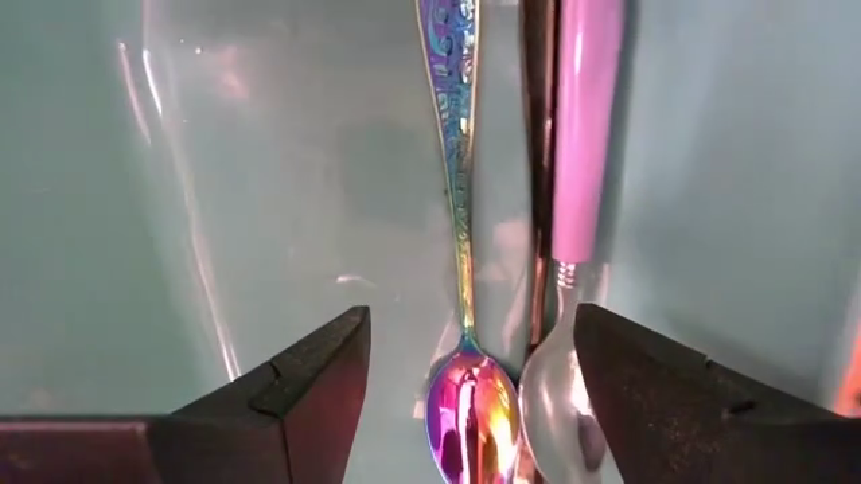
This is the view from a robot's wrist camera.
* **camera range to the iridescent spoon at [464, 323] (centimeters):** 15
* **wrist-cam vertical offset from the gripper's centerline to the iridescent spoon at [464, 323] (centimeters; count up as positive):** -2
